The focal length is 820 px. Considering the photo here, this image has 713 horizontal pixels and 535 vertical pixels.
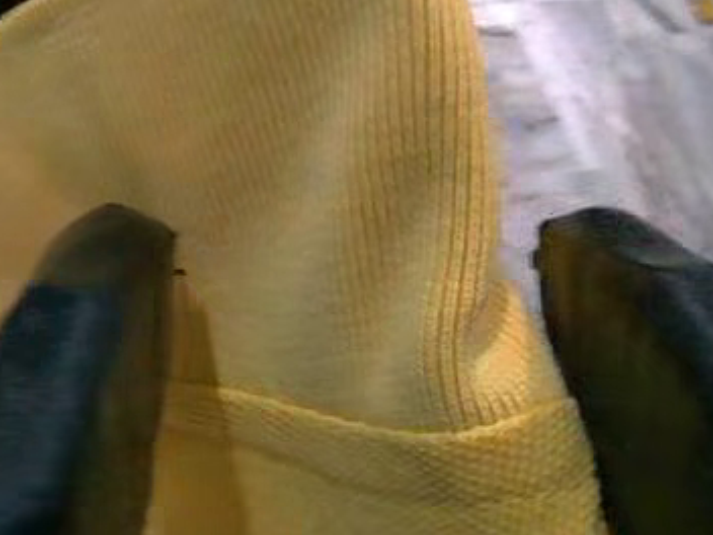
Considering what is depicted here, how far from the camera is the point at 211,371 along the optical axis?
0.324ft

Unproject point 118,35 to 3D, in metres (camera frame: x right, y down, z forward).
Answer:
(-0.027, -0.027, 0.091)

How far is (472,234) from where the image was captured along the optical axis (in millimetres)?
75

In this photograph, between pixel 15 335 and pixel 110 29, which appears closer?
pixel 15 335

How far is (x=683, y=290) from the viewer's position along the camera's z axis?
0.248 ft

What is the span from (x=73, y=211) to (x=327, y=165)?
0.140 feet

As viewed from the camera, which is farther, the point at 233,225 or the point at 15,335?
the point at 233,225

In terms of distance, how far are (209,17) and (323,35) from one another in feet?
0.049

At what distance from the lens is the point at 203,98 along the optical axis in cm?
8.9

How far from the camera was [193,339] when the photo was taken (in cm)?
9.9

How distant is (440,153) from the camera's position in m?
0.074

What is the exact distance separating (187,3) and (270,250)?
28mm

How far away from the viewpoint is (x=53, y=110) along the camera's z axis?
100 millimetres

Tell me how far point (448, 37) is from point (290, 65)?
0.057 ft

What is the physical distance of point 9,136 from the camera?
0.106 m

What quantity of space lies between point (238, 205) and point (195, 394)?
2.5 centimetres

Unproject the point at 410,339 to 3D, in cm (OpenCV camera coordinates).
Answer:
(0.5, 0.6, 7.6)

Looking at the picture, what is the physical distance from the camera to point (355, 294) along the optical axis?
0.081 m

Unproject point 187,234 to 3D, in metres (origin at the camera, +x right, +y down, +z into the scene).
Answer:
(-0.020, -0.004, 0.097)

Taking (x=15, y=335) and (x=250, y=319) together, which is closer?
(x=15, y=335)

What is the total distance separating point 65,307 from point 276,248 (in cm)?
2.6
